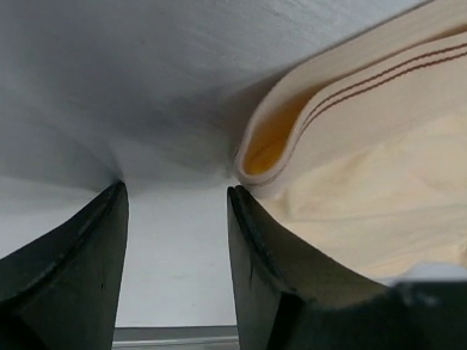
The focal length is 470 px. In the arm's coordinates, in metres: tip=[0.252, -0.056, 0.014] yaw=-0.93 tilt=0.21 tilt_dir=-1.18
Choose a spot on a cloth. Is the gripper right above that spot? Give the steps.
Cloth: at (421, 142)
Where the gripper would land: (176, 181)
Gap right in the image: about 0.084 m
Gap up in the image: about -0.001 m
Image right, in the arm's axes = (cos(yaw), sin(yaw)) = (cos(-0.93), sin(-0.93)) = (0.598, -0.802)
Image up, in the arm's axes = (-sin(yaw), cos(yaw)) = (0.802, 0.598)
Move = gap right * image right + gap up * image up = 0.084 * (0.598, -0.802) + (-0.001) * (0.802, 0.598) = (0.049, -0.068) m
New position = tip + move = (0.252, -0.056) + (0.049, -0.068) = (0.301, -0.124) m
Distance to move = sqrt(0.049^2 + (-0.068)^2) = 0.084 m
Lined up (within 0.02 m)? 0.084 >= 0.02, so no
